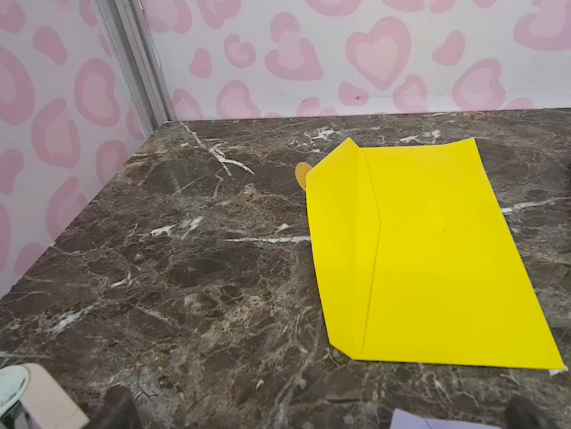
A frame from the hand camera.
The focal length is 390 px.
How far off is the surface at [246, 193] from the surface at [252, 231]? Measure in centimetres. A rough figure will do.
5
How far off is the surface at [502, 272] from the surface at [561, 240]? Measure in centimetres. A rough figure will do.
5
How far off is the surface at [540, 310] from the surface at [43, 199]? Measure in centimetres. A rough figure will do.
42
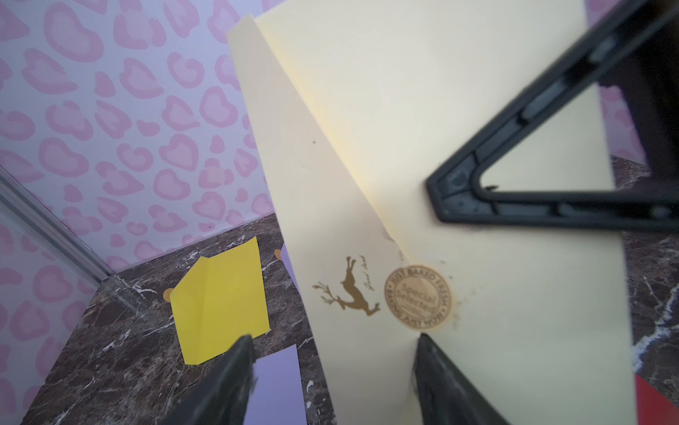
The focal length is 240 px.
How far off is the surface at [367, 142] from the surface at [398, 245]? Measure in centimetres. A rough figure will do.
4
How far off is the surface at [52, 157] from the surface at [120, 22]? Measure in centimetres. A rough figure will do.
26
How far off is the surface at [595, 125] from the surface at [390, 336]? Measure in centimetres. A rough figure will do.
9
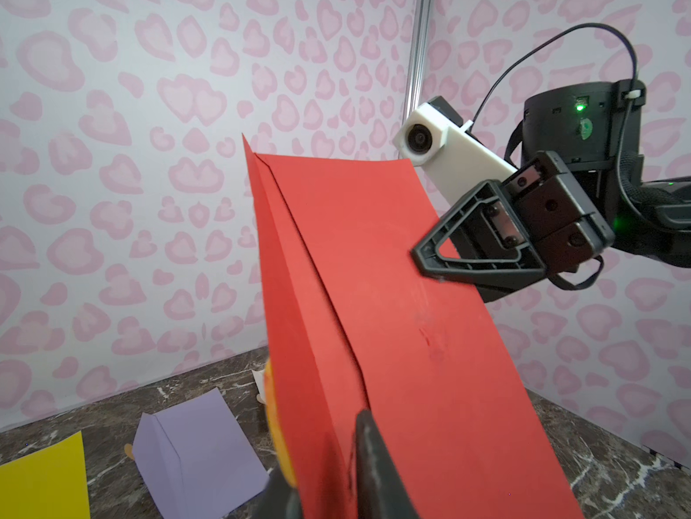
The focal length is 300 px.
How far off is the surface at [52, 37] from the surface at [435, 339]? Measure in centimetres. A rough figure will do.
61
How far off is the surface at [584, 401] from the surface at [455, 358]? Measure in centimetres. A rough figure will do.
76
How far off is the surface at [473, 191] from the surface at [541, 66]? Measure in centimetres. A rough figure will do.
69
